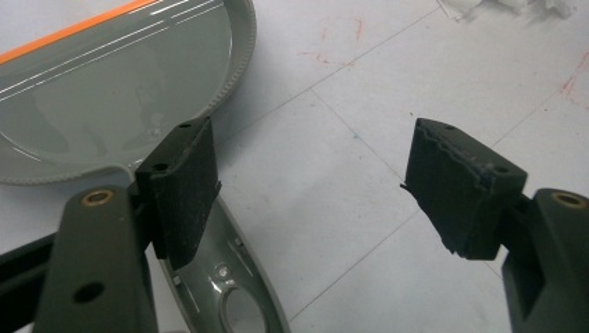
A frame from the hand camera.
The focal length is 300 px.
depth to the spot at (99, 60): 0.196 m
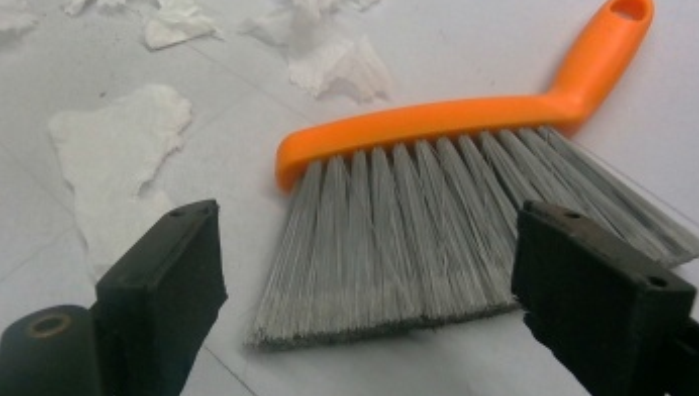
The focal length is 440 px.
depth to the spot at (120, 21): 0.220 m
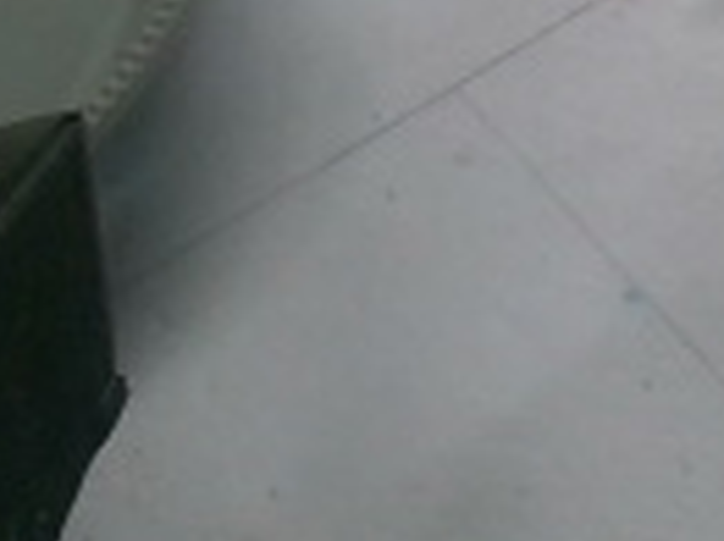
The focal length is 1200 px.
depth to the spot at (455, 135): 0.176 m
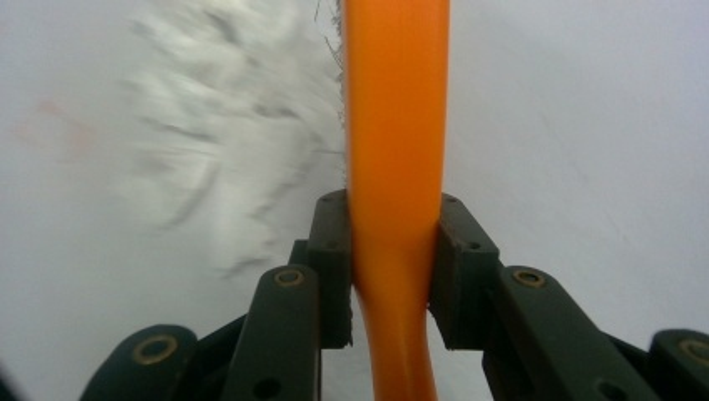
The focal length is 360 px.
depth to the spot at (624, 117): 0.197 m
